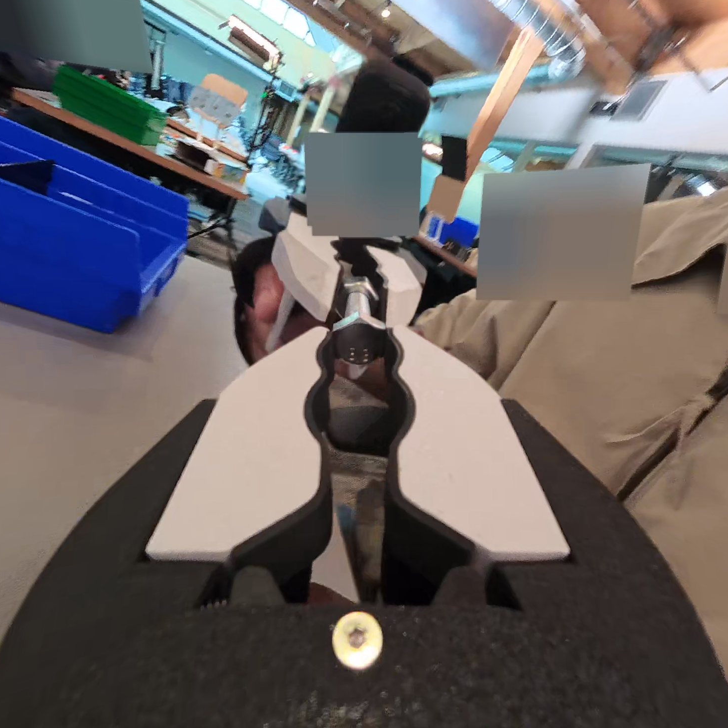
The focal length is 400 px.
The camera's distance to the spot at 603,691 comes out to 5 cm.
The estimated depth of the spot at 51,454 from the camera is 24 cm.
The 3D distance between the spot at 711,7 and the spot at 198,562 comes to 502 cm.
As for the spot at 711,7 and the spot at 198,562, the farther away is the spot at 711,7.
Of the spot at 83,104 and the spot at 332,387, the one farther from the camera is the spot at 83,104.
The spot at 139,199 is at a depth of 48 cm.
